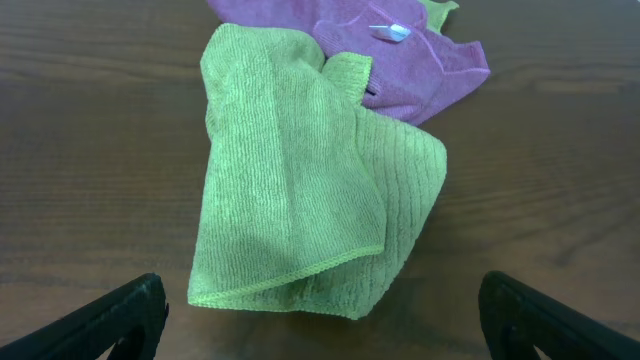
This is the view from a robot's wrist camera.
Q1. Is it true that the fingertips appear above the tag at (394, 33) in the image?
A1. nope

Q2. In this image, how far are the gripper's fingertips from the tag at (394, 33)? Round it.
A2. ~27 centimeters

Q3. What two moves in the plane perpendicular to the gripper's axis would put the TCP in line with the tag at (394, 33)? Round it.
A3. right by 7 centimeters / up by 7 centimeters

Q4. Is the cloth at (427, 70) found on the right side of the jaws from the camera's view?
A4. yep

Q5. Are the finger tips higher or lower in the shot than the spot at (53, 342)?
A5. higher

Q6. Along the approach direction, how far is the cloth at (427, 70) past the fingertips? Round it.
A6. ~23 centimeters

